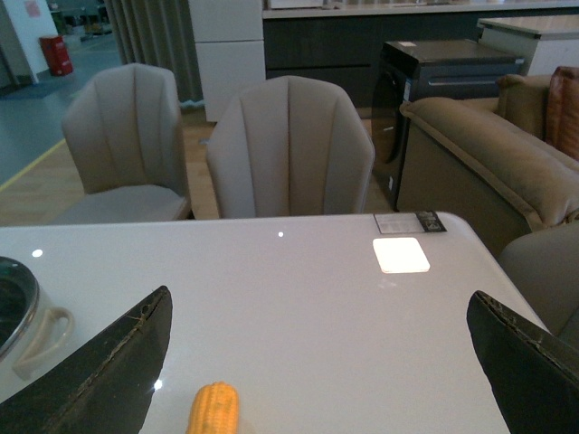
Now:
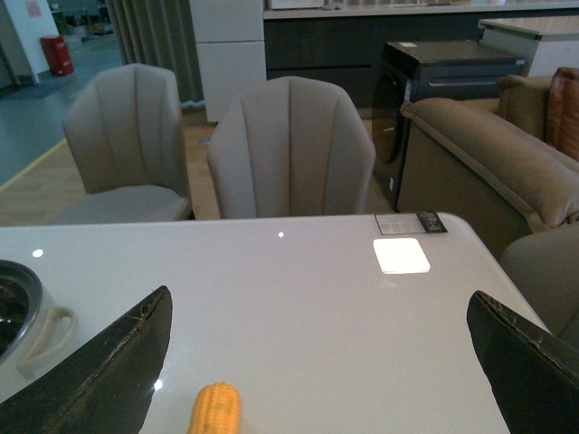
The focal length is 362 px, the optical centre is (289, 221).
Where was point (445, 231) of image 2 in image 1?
[444, 230]
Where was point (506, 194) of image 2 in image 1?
[505, 194]
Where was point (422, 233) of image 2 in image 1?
[421, 233]
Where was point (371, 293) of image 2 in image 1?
[370, 292]
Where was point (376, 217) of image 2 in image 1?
[375, 216]
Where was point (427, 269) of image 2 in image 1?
[426, 269]
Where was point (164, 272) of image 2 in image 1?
[163, 272]
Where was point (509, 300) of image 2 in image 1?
[509, 300]
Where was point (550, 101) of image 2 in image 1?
[549, 100]
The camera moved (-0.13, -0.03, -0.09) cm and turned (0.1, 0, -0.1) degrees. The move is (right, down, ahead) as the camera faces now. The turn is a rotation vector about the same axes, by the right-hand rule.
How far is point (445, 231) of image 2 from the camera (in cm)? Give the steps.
Same point in image 1: (444, 230)
Lens distortion: small
Without the rotation = (444, 230) rotated by (-0.1, 0, 0.1) degrees = (444, 231)
Disparity in x = 444 - 445 = -1 px, too small to triangulate
Depth by eye ~ 74.5 cm
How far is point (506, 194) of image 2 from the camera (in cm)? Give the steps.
Same point in image 1: (505, 194)
Lens distortion: small
Without the rotation = (505, 194) rotated by (-0.1, 0, 0.1) degrees = (505, 195)
Disparity in x = 505 - 506 = -1 px, too small to triangulate
Depth by eye ~ 107.6 cm
